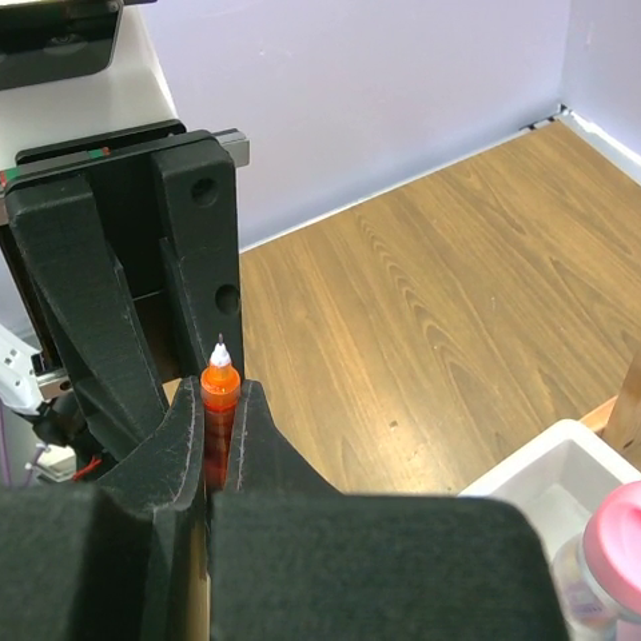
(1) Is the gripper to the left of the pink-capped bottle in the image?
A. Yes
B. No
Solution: A.
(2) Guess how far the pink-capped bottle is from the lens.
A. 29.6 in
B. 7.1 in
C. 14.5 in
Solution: B.
